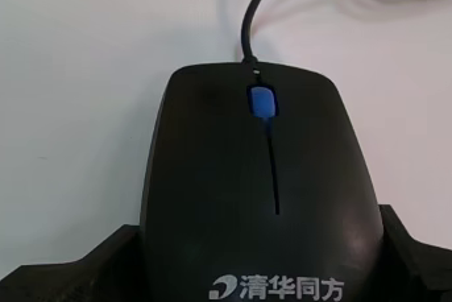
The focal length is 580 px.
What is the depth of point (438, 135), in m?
0.19
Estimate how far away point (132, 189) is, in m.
0.16
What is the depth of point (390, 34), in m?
0.20
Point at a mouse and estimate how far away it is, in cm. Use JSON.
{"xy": [260, 205], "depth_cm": 12.6}
